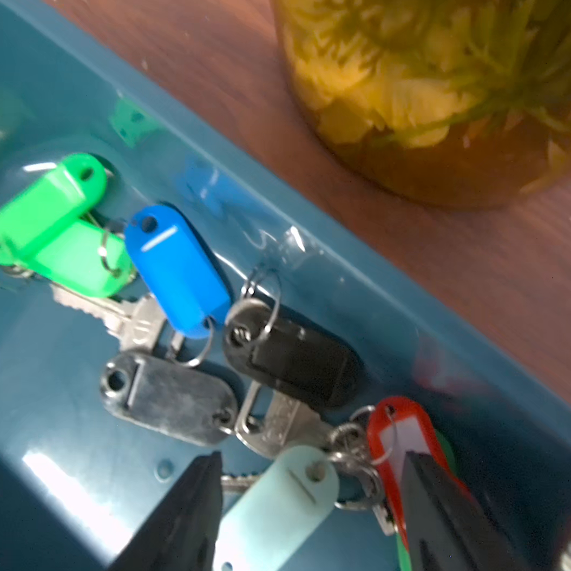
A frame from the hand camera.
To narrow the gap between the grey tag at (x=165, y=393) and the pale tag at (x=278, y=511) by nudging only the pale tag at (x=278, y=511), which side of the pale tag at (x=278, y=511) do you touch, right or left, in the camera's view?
right
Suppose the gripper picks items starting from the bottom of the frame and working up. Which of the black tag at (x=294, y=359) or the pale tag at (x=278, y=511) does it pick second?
the black tag
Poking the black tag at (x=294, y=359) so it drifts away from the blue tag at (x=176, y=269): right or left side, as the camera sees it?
left
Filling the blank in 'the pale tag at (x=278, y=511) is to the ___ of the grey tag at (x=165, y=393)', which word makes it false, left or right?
left
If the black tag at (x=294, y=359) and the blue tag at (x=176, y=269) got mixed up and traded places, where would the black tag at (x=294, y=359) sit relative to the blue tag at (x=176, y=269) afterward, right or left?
left
